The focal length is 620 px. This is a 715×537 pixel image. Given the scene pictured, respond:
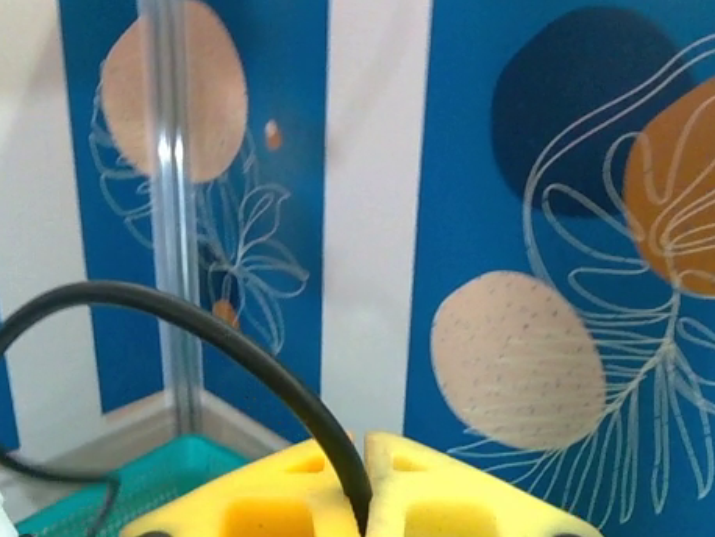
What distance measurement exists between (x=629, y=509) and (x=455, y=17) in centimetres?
43.7

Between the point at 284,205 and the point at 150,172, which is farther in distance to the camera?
the point at 150,172

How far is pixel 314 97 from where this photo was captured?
0.65m

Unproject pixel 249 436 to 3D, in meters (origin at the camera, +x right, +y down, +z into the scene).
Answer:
(-0.154, 0.237, 0.875)

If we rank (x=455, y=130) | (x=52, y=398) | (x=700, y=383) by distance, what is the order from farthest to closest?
(x=52, y=398), (x=455, y=130), (x=700, y=383)

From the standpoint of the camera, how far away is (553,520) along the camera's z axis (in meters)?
0.07

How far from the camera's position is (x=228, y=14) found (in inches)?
27.89

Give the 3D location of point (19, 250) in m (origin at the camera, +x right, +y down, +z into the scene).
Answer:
(-0.401, -0.022, 0.719)

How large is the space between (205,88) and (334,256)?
0.29 m

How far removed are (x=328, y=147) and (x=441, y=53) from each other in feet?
0.55

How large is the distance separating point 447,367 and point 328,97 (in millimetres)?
301

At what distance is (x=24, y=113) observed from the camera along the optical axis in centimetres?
68.4

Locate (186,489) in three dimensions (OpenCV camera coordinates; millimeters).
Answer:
(-234, 302, 846)

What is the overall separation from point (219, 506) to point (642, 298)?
458mm

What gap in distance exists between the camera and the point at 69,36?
698 mm

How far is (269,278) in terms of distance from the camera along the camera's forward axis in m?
0.77

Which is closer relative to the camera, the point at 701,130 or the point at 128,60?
the point at 701,130

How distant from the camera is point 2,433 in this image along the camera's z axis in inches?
29.87

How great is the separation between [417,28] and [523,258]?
0.23 meters

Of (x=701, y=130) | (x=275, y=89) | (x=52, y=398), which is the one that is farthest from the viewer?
(x=52, y=398)

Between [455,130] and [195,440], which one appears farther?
[195,440]

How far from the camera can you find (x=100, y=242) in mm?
793

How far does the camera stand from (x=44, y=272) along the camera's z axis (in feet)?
2.45
